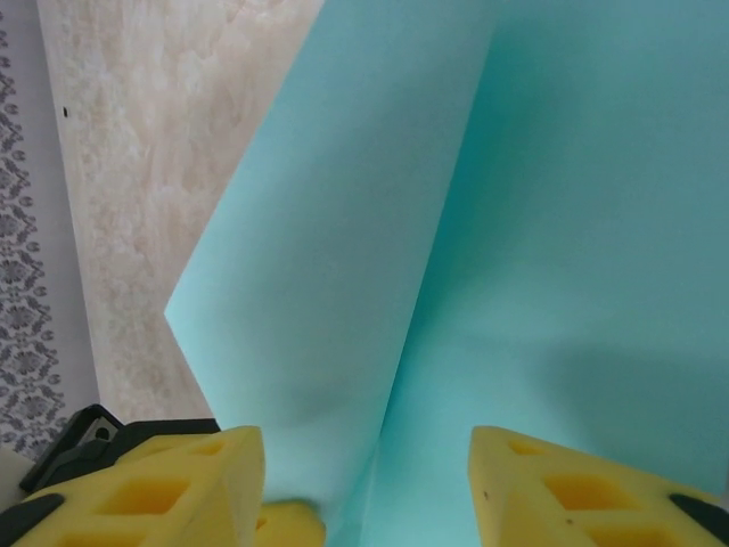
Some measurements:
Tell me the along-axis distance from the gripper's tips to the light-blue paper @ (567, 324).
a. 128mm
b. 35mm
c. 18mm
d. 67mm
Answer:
c.
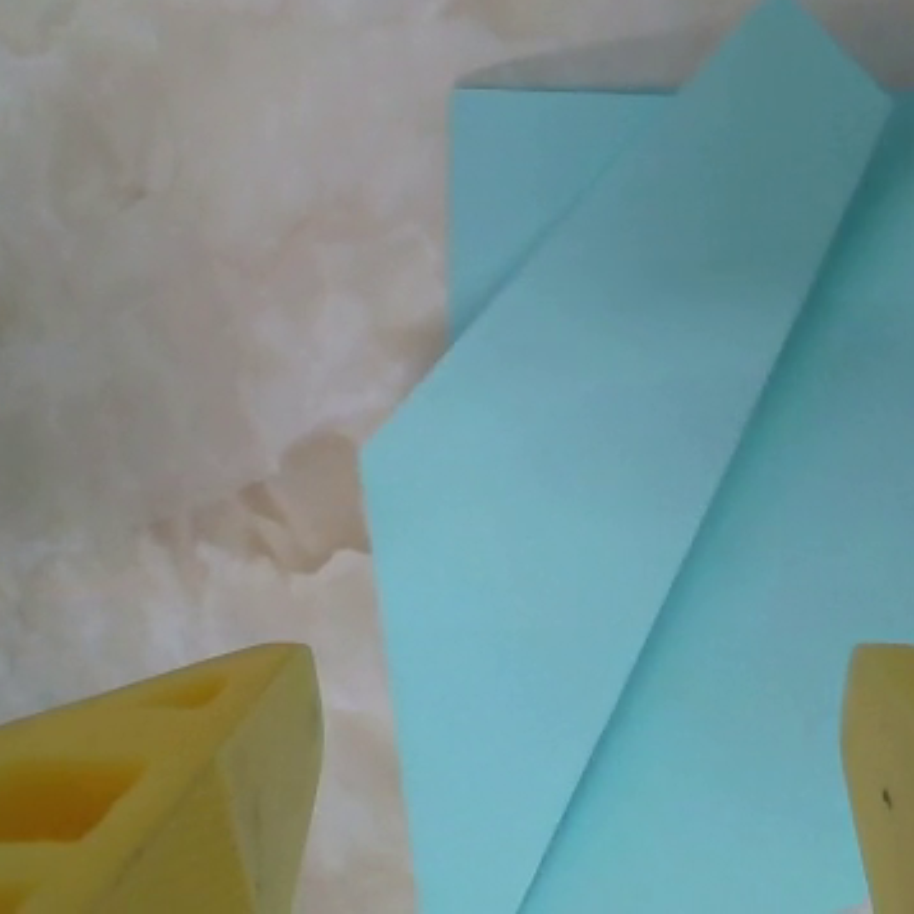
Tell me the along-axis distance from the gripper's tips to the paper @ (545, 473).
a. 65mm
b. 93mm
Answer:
a.
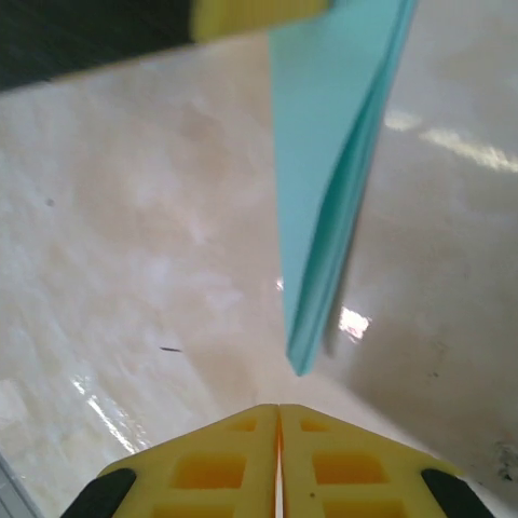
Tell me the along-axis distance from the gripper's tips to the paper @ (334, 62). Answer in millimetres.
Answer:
15mm
